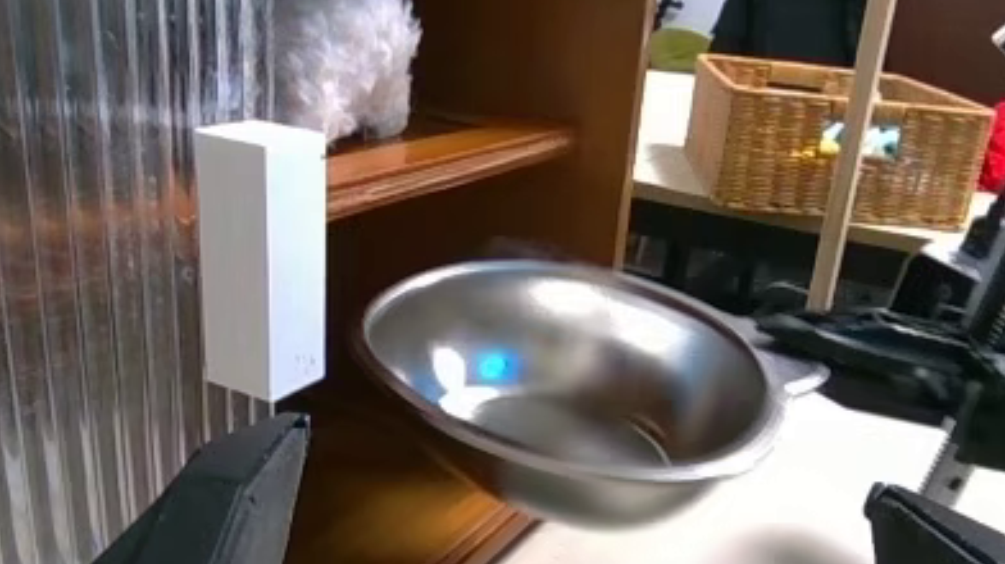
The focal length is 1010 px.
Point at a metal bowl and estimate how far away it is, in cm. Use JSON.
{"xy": [598, 398], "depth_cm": 35.9}
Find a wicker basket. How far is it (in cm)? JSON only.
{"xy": [760, 124], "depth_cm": 110.5}
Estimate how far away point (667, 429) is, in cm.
34.4
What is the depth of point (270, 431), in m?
0.100
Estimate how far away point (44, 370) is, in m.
0.204
